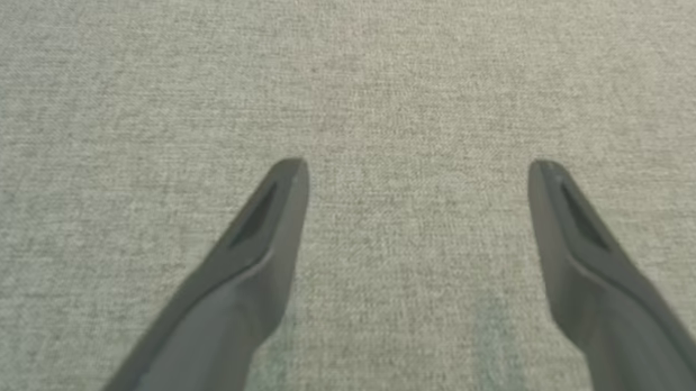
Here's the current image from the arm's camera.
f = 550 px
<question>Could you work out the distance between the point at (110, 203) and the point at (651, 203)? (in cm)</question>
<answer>About 14.2 centimeters.</answer>
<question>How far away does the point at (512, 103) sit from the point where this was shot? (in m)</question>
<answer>The point at (512, 103) sits about 0.166 meters away.</answer>
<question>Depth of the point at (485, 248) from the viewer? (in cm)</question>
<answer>About 13.4 centimeters from the camera.</answer>
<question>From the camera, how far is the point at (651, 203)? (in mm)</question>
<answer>It's about 144 millimeters away.</answer>
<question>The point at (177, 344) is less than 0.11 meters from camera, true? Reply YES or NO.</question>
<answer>YES</answer>
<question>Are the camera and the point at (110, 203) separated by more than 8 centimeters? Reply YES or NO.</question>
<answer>YES</answer>
